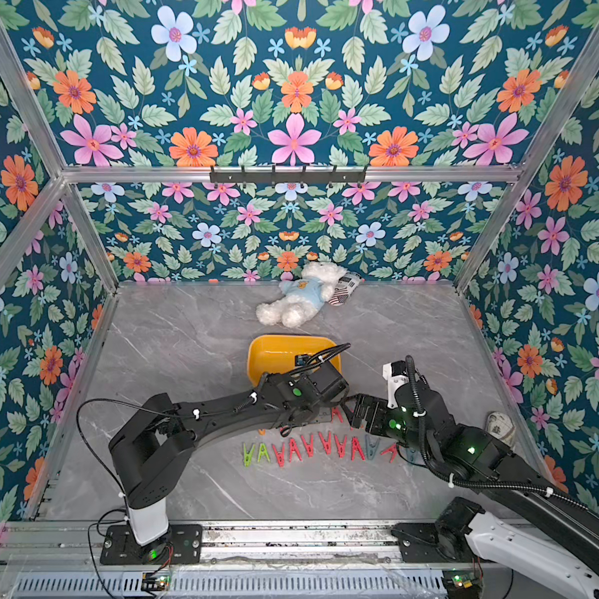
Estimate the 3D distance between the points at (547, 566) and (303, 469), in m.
0.457
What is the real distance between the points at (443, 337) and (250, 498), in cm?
71.6
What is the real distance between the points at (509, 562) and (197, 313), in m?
0.926
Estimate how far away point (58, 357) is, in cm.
98.1
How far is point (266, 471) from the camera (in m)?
0.851
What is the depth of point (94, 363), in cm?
105.3
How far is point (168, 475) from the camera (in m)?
0.454
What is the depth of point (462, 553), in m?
0.665
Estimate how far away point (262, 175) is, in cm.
92.9
